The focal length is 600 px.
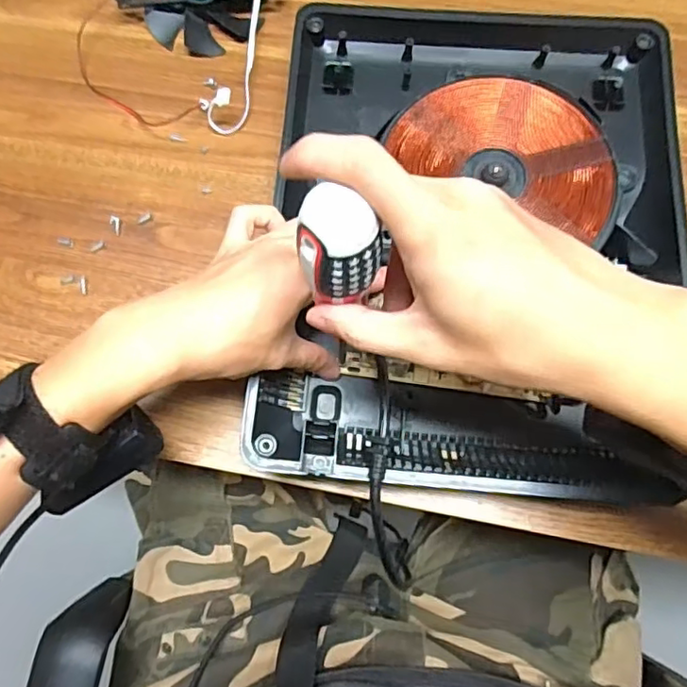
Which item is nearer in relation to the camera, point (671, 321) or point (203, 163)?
point (671, 321)

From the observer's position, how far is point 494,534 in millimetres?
593

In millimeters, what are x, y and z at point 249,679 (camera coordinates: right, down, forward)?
(-77, 272, 500)

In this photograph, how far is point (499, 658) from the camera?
54.2 centimetres

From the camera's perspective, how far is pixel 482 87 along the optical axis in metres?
0.414

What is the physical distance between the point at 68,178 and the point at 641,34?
45.1 centimetres

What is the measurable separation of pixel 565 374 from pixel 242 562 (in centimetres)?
39.7

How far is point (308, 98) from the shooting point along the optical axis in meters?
0.442

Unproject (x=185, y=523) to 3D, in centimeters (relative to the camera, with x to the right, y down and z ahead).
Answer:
(-14.2, 16.1, 54.2)

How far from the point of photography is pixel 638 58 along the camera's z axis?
45.2 centimetres

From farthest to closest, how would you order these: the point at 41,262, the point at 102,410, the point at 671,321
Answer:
the point at 41,262, the point at 102,410, the point at 671,321

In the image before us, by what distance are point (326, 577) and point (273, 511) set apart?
0.083m

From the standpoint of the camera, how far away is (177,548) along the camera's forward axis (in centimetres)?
53.7

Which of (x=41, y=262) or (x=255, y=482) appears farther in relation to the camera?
(x=255, y=482)

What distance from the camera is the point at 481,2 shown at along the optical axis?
0.515m

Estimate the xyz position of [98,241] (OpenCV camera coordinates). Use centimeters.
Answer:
(-18.8, -7.9, 44.7)

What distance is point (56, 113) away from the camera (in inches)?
18.76

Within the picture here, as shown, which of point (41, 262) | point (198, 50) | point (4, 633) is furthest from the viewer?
point (4, 633)

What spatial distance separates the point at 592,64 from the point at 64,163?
42.2 centimetres

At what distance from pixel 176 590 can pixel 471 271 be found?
440 mm

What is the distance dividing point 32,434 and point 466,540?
446 mm

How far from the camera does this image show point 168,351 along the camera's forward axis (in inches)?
11.96

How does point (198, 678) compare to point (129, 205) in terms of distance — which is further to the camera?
point (198, 678)
